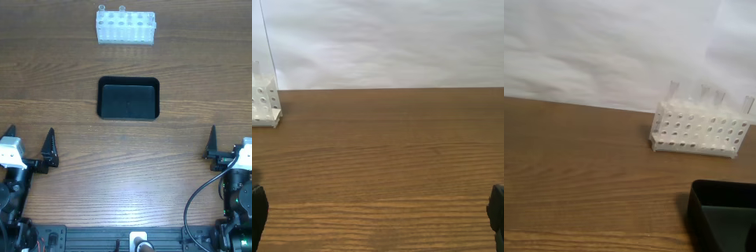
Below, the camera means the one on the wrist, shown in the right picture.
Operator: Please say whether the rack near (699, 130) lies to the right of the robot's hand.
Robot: yes
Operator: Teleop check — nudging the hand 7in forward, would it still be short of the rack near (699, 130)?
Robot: yes
